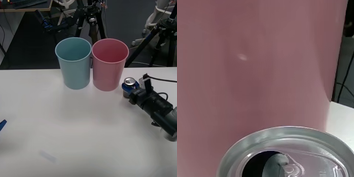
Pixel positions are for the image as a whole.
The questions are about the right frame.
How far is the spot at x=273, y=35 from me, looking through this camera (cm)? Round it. 13 cm
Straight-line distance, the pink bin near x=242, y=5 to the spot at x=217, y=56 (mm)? 28 mm
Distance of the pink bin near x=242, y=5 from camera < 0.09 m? no
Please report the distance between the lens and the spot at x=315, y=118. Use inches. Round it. 7 in
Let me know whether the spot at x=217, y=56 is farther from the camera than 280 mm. no
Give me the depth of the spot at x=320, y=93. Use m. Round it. 0.18 m
